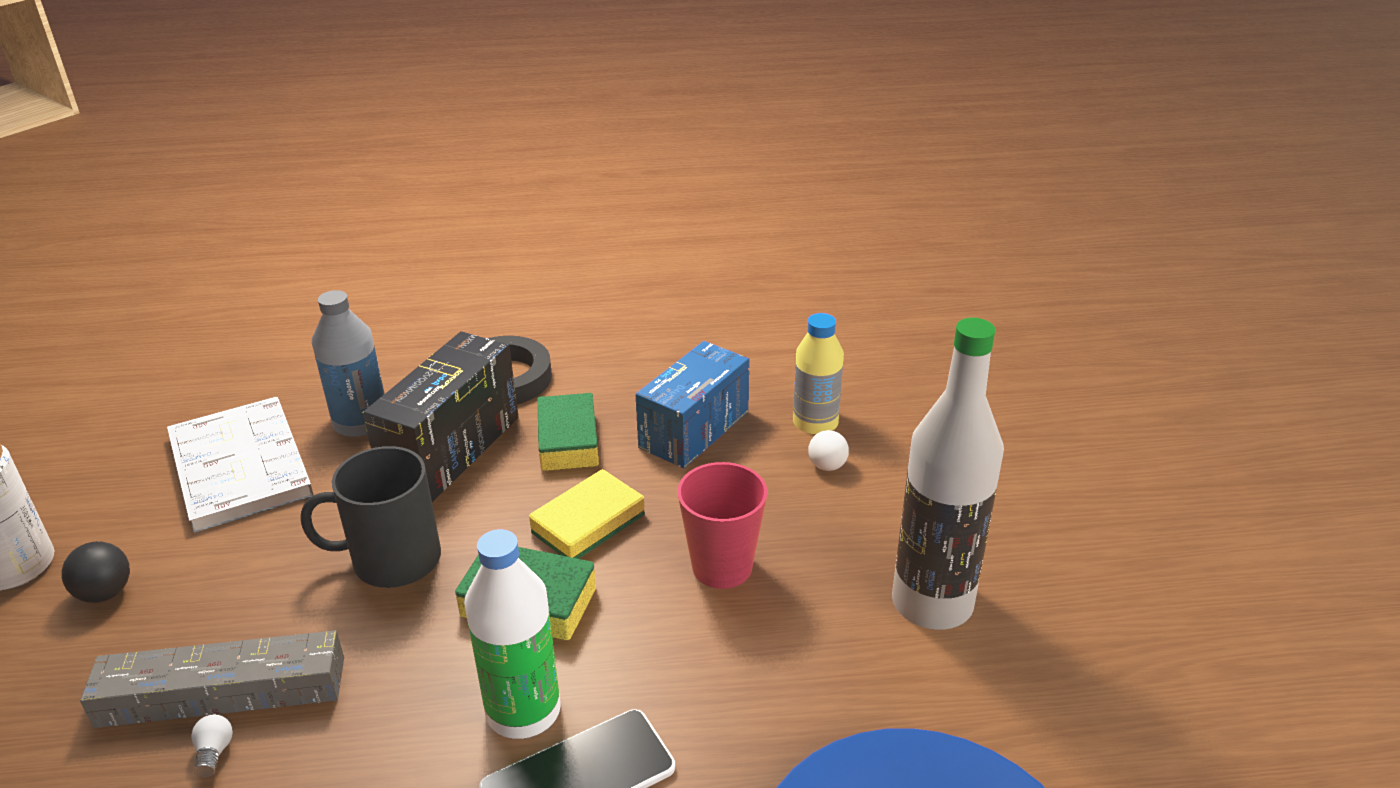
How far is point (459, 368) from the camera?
1198 millimetres

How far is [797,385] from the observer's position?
124.4 cm

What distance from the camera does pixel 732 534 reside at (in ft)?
3.348

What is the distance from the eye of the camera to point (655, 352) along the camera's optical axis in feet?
4.593

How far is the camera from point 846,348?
140.3 centimetres

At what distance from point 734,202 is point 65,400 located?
0.942 meters

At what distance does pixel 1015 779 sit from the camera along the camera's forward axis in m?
0.879

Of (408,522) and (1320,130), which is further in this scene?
(1320,130)

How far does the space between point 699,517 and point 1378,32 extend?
210.2 centimetres

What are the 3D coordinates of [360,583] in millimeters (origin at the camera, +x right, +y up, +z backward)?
(-325, -181, -1084)

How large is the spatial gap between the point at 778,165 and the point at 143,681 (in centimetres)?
123.3

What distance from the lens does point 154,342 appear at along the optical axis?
56.27 inches

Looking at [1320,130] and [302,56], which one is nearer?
[1320,130]

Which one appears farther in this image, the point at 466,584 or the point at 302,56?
the point at 302,56

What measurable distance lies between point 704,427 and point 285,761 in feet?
1.727

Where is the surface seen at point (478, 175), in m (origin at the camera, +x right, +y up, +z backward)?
(-0.355, 0.351, -1.817)

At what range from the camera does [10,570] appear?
41.96 inches
